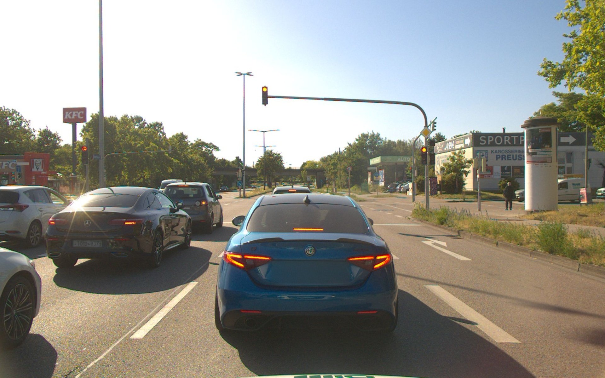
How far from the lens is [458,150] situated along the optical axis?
53.3 m

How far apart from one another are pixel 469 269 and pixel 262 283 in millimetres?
6285

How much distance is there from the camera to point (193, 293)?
7235mm

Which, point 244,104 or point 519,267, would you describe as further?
point 244,104

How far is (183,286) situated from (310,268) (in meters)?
3.81

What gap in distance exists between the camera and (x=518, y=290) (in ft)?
25.5

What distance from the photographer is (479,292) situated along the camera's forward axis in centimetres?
751

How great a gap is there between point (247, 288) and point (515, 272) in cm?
656

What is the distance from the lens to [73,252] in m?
8.37

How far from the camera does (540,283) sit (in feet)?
27.6

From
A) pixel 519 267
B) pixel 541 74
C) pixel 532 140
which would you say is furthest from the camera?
pixel 541 74

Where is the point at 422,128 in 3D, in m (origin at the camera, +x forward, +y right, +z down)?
(24.63, 5.57, -2.65)

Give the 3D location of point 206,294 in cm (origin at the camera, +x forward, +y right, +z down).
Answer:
(720, -143, 146)

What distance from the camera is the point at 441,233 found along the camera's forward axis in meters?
17.4

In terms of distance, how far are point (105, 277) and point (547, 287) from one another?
7.18 m

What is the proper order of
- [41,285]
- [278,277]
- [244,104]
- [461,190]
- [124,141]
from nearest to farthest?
1. [278,277]
2. [41,285]
3. [461,190]
4. [244,104]
5. [124,141]

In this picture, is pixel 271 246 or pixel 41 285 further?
pixel 41 285

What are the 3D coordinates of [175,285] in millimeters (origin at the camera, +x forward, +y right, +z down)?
(7820, -2024, 1464)

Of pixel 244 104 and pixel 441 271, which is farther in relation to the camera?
pixel 244 104

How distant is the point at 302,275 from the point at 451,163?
51287mm

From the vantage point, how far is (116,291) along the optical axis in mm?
7405

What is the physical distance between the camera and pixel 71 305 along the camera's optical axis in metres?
6.52

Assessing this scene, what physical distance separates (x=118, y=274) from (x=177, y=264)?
1.56 m
